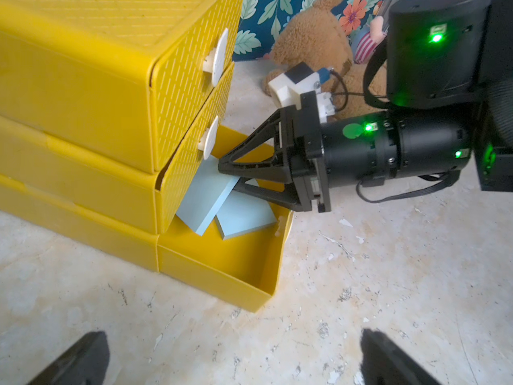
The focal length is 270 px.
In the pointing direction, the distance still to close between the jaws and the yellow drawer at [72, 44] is nine centimetres.
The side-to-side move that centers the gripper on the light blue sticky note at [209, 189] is three centimetres to the left.
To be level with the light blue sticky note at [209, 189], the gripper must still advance twenty centimetres.
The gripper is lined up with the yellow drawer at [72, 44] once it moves eight centimetres to the left and nine centimetres up.
